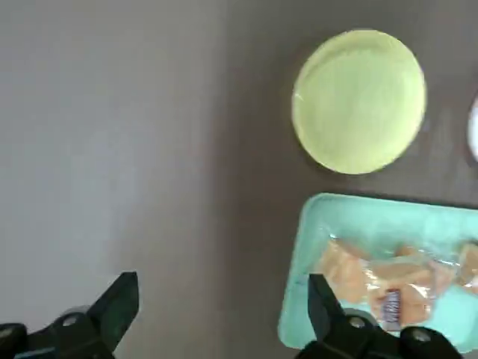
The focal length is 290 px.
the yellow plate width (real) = 18.5 centimeters
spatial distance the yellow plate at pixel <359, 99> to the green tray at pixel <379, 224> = 19.3 centimeters
